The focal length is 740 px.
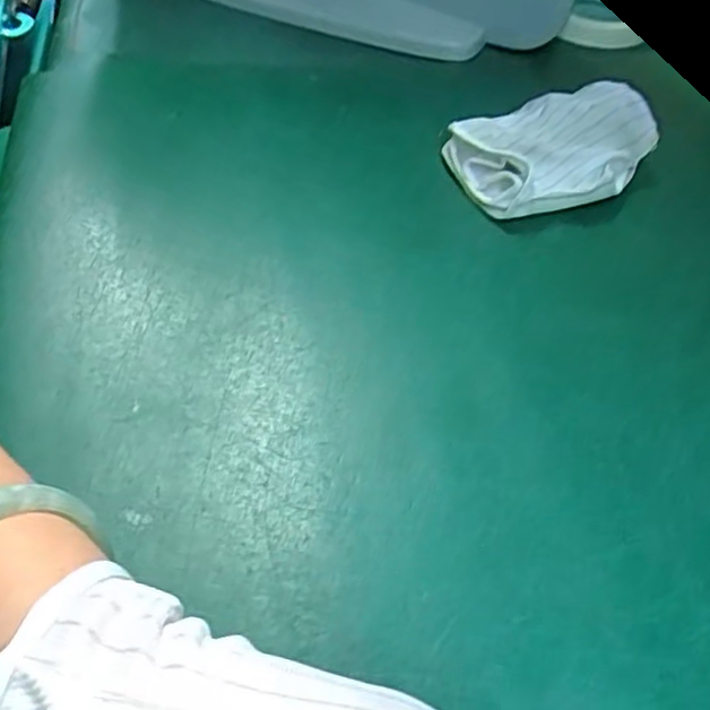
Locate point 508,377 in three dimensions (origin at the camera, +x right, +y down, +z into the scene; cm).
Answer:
(7.0, 1.0, 34.1)

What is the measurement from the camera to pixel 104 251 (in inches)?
14.72

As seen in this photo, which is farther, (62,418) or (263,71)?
(263,71)

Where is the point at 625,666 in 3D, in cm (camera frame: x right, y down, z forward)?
(9.5, 10.9, 25.9)

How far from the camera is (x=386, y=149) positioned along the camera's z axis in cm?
46.1

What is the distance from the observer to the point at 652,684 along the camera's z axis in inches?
10.06

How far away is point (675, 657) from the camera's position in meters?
0.26

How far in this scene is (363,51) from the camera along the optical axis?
53.9 centimetres

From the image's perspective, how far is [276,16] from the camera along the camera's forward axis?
545mm

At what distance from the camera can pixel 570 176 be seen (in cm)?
41.8

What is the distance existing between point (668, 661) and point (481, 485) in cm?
9.1

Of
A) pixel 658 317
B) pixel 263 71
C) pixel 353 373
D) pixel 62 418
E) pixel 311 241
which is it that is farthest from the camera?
pixel 263 71

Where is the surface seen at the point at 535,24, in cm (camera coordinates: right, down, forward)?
(14.0, -25.6, 57.4)

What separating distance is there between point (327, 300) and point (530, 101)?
0.684 ft

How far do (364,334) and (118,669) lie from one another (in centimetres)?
22.4

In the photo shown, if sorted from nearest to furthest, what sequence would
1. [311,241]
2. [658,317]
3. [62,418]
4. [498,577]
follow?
[498,577] < [62,418] < [658,317] < [311,241]

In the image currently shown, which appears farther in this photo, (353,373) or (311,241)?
(311,241)

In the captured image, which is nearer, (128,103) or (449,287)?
(449,287)

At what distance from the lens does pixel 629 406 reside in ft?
1.11

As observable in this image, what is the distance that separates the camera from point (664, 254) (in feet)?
1.32

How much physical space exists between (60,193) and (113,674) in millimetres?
301

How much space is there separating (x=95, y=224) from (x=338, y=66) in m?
0.24

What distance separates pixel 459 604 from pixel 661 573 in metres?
0.08
